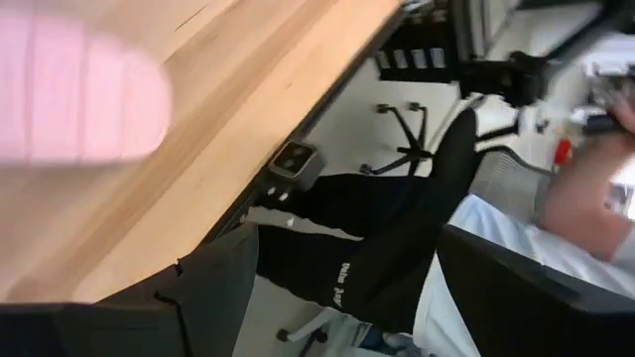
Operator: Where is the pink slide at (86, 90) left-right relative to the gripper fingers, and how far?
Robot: Looks like 15.0 centimeters left.
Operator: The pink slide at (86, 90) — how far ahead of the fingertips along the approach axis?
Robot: The pink slide at (86, 90): 10.0 centimeters.
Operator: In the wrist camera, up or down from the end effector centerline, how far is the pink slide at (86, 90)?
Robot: Nudge it 4.2 centimeters up.
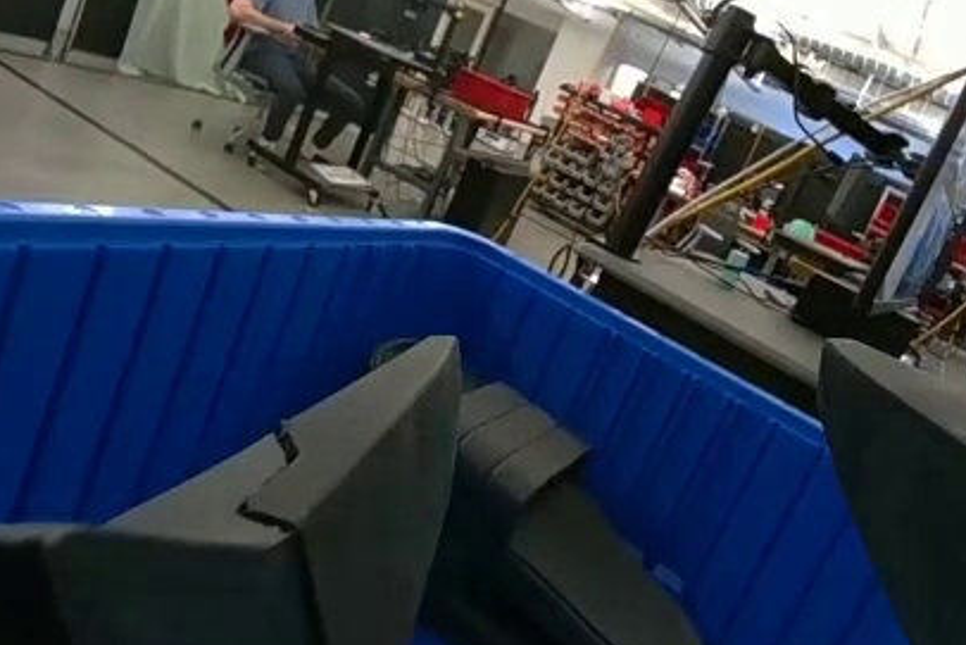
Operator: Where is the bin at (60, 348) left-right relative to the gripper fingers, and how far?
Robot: Looks like 22.5 centimeters left.
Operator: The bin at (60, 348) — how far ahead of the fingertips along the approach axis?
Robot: The bin at (60, 348): 18.5 centimeters.
